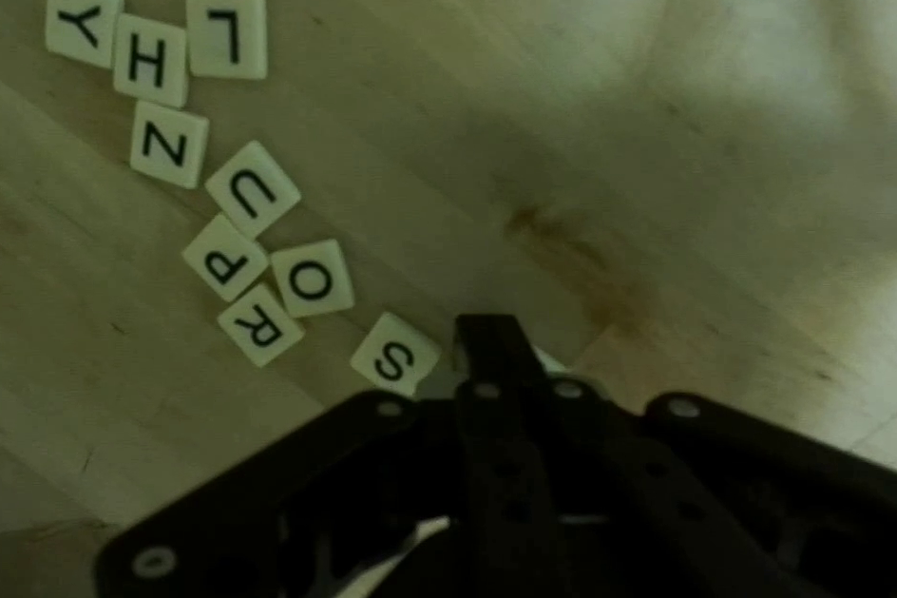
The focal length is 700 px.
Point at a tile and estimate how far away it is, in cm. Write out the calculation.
Pixel: (226, 15)
Opposite edges: (188, 35), (266, 35)
Span in the image = 266 − 188 = 78 px
Physical span ≈ 1.9 cm
Distance = focal length × physical span / span in the image = 700 × 1.9 / 78 = 17.1 cm
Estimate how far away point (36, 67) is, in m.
0.18
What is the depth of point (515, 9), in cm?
14.7
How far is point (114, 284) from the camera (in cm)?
20.2
